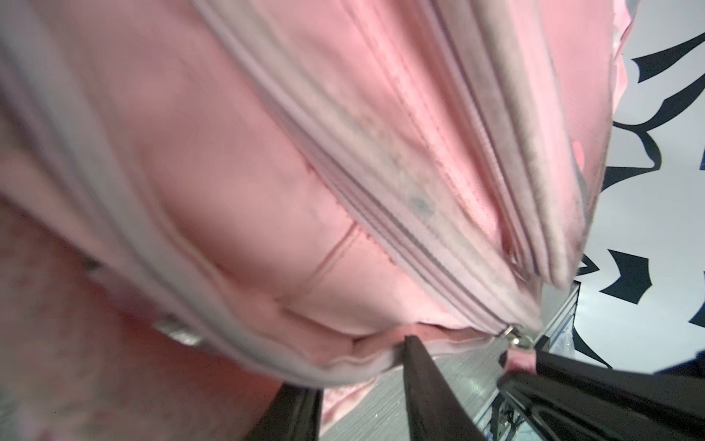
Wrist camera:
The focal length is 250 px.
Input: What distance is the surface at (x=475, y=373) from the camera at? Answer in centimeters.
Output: 29.8 cm
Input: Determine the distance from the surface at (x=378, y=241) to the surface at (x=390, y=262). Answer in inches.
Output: 0.4 in
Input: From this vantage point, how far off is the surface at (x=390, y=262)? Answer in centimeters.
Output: 8.5 cm
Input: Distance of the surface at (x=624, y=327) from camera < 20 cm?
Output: Nope
